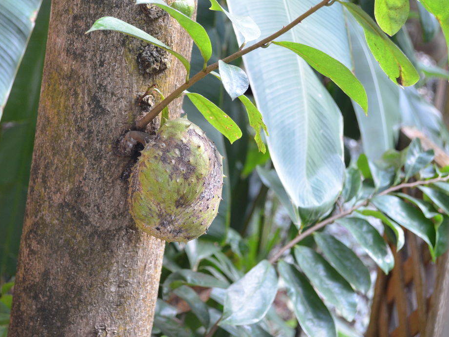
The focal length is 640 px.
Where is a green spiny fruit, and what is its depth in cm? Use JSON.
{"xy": [176, 183], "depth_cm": 71.3}
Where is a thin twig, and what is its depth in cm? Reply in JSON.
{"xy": [353, 209], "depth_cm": 109.9}
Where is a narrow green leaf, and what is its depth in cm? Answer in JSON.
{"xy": [429, 0], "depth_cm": 76.3}
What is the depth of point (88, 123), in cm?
76.7
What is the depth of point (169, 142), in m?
0.722
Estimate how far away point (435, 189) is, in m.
1.142
